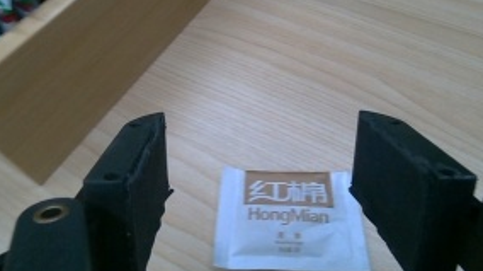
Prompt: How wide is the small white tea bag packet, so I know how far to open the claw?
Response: Around 4.8 cm.

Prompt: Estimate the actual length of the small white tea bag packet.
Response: Around 7.1 cm.

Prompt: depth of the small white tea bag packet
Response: Around 18.1 cm.

